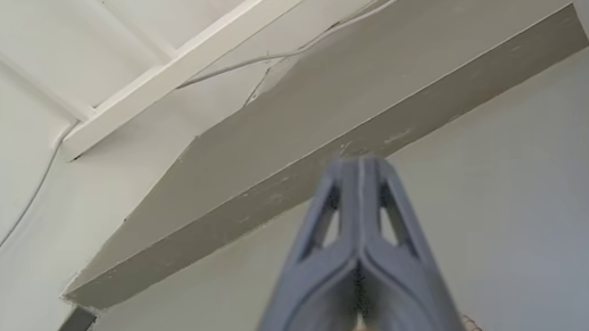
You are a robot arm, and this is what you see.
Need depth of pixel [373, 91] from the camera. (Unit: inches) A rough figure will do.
32 inches
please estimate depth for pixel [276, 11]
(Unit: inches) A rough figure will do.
32 inches
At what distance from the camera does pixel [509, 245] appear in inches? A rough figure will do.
23 inches
